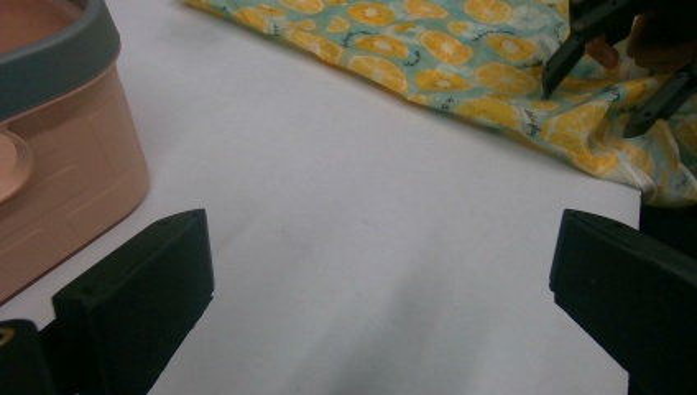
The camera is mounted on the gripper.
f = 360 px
1. What's the distance to pixel (x=538, y=338) from the camera position, in cm? Answer in JSON.
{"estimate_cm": 16.4}
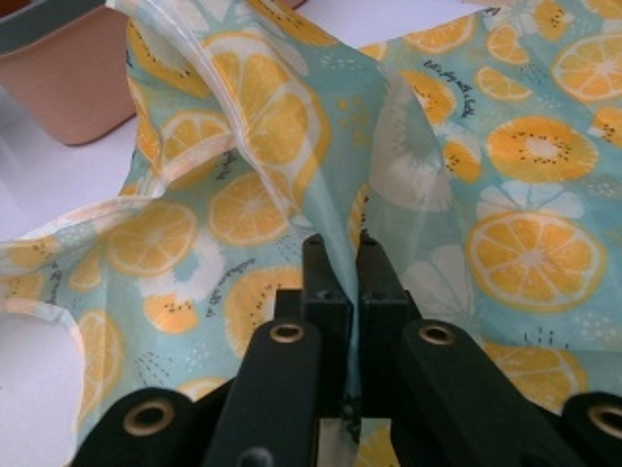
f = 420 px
2. What's the distance to pixel (x=63, y=185) from the camera position, in cm? Answer in JSON.
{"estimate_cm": 27.3}
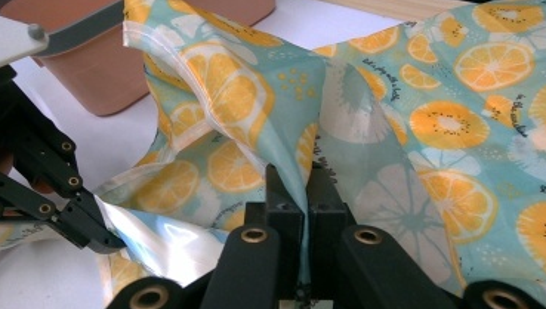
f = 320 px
3. What's the distance to pixel (x=462, y=73) from the camera position, in cm? Answer in JSON.
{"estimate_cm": 25.1}
